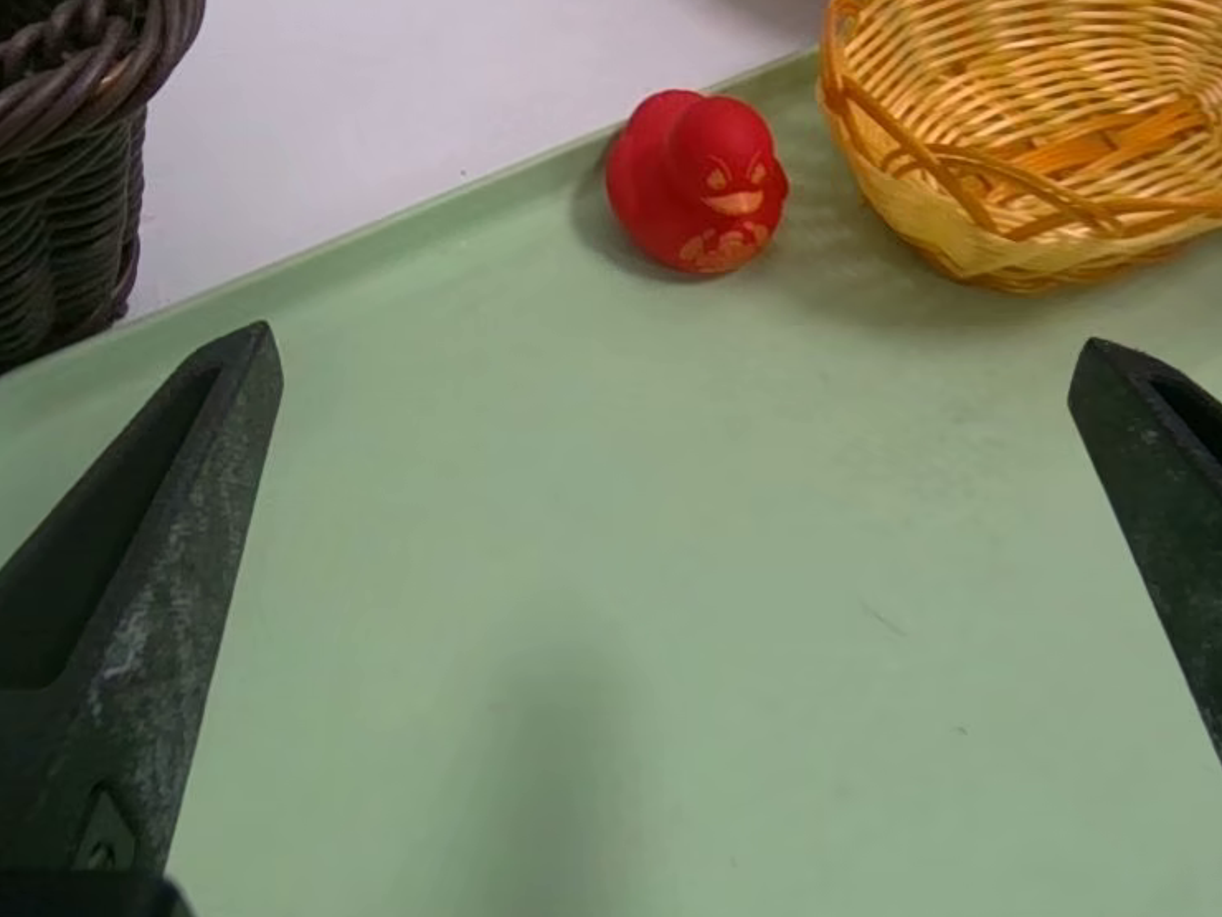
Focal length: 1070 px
foreground pick, the tray at 610,656 vs the yellow basket at 1122,126: tray
the duck at 699,182 real width (inches): 1.9
the duck at 699,182 distance from viewpoint (inches): 10.0
